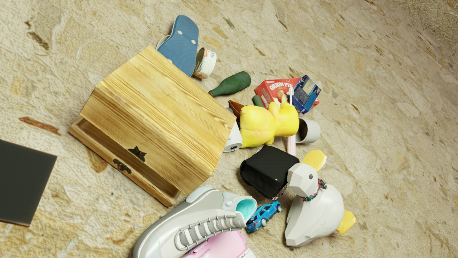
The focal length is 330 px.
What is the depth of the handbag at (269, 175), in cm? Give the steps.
Opposite edges: (286, 152), (258, 191)
Actual size across the view ≈ 13.2 cm
Size in the image = √((286 - 258)² + (191 - 152)²) = 48 px
Depth = focal length · actual size / size in the image = 330 · 13.2 / 48 = 90.8 cm
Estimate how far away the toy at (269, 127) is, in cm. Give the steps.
Opposite edges: (240, 124), (299, 124)
Actual size across the view ≈ 17.0 cm
Size in the image = 299 - 240 = 59 px
Depth = focal length · actual size / size in the image = 330 · 17.0 / 59 = 95.1 cm
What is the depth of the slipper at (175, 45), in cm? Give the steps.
Opposite edges: (197, 26), (172, 62)
Actual size across the view ≈ 12.8 cm
Size in the image = √((197 - 172)² + (62 - 26)²) = 44 px
Depth = focal length · actual size / size in the image = 330 · 12.8 / 44 = 96.0 cm
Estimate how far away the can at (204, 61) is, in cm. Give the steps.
Opposite edges: (207, 48), (200, 78)
Actual size across the view ≈ 8.9 cm
Size in the image = √((207 - 200)² + (78 - 48)²) = 31 px
Depth = focal length · actual size / size in the image = 330 · 8.9 / 31 = 94.7 cm
